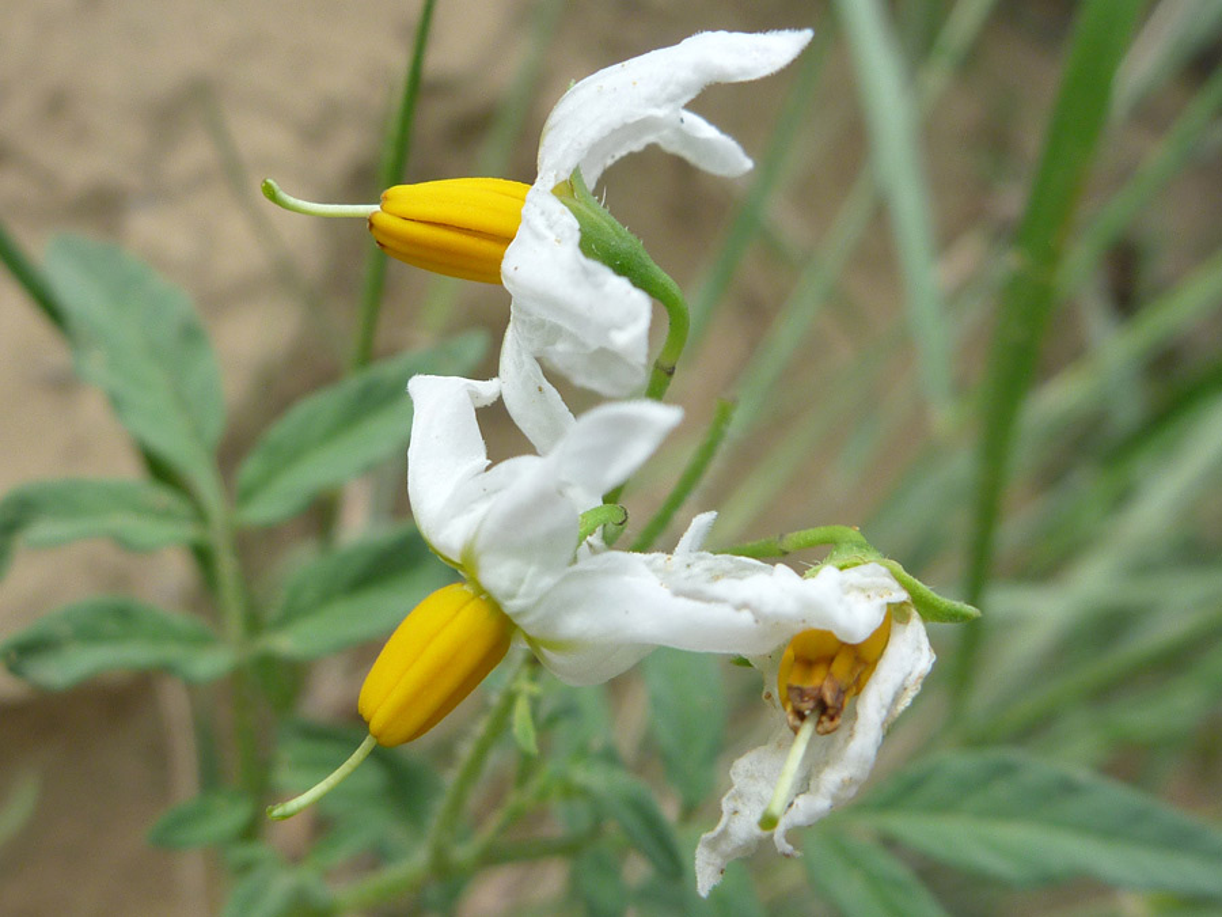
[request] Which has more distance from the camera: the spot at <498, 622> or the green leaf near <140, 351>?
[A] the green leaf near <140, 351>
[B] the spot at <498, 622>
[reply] [A] the green leaf near <140, 351>
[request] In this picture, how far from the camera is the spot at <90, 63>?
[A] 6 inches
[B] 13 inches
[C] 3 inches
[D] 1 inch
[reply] [A] 6 inches
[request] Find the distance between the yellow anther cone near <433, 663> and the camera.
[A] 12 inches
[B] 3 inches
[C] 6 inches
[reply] [B] 3 inches
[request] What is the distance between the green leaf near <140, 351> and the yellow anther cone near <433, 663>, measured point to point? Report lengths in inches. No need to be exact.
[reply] 2 inches
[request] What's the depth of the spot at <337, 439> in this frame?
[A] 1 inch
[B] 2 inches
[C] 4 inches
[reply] [C] 4 inches
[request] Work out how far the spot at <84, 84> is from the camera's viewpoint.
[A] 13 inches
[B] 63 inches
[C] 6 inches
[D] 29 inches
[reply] [C] 6 inches
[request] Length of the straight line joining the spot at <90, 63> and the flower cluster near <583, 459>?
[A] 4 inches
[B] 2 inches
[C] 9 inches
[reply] [A] 4 inches
